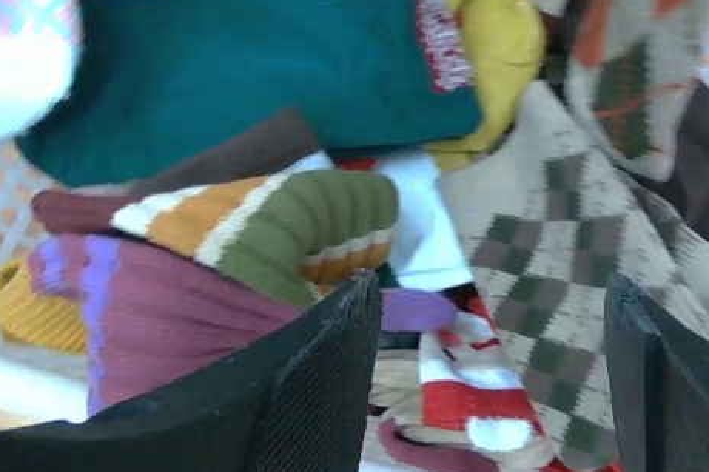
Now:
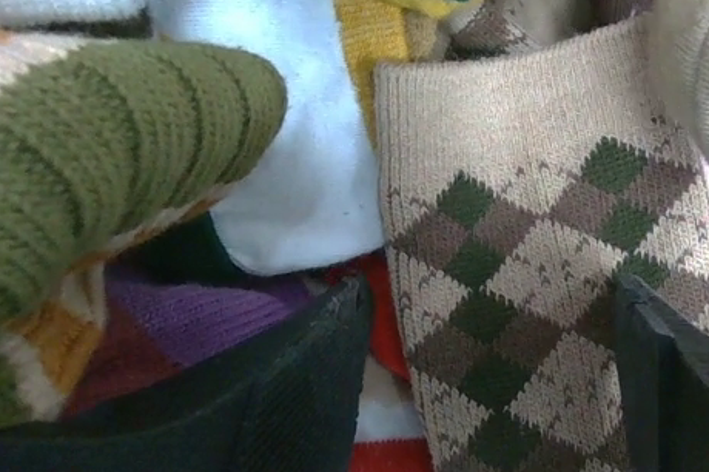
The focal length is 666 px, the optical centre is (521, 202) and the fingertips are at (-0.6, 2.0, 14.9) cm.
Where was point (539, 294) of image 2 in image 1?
[554, 266]
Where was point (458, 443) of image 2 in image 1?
[524, 363]
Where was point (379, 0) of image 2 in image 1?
[450, 152]
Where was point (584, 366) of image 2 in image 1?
[586, 301]
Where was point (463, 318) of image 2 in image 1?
[515, 293]
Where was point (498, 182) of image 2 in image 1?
[520, 212]
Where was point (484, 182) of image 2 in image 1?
[512, 215]
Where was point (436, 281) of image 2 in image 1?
[497, 276]
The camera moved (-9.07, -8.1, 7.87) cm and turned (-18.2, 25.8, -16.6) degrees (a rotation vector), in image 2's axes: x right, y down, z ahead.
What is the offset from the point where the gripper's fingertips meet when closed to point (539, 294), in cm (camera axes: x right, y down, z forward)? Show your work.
In image 1: (554, 266)
Lens distortion: small
With the camera's turn undone = (554, 266) rotated by (18.2, -25.8, 16.6) degrees = (249, 7)
Shift in x = 249 - 539 = -290 px
Pixels from centre = 249 - 521 = -272 px
Depth = (focal length * move right - pixels from centre * move ahead) / shift = (666 * (-9.07) - (-272) * 7.87) / (-290) = (-6040.62 - (-2140.64)) / (-290) = -3899.98 / (-290) = 13.4 cm
Right of the camera = (x - centre x) * depth / focal length = (539 - 521) * 13.4 / 666 = 0.4 cm
Down from the camera = (y - centre y) * depth / focal length = (294 - 202) * 13.4 / 666 = 1.9 cm
From the fingertips = (right, down, depth) - fingertips = (0.4, 1.9, 13.4) - (-0.6, 2.0, 14.9) = (1.0, -0.1, -1.5) cm
Would closing now pinch that exact spot? maybe
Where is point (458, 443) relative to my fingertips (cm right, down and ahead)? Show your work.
In image 1: (524, 363)
Lens distortion: small
With the camera's turn undone = (524, 363) rotated by (18.2, -25.8, 16.6) degrees = (188, 100)
Shift in y = 100 - 443 = -343 px
Pixels from centre = 100 - 202 = -102 px
Depth = (focal length * move down - pixels from centre * move ahead) / shift = (666 * (-8.1) - (-102) * 7.87) / (-343) = (-5394.6 - (-802.74)) / (-343) = -4591.86 / (-343) = 13.4 cm
Right of the camera = (x - centre x) * depth / focal length = (458 - 521) * 13.4 / 666 = -1.3 cm
Down from the camera = (y - centre y) * depth / focal length = (443 - 202) * 13.4 / 666 = 4.8 cm
From the fingertips = (right, down, depth) - fingertips = (-1.3, 4.8, 13.4) - (-0.6, 2.0, 14.9) = (-0.7, 2.8, -1.5) cm
Would closing now pinch that exact spot? maybe
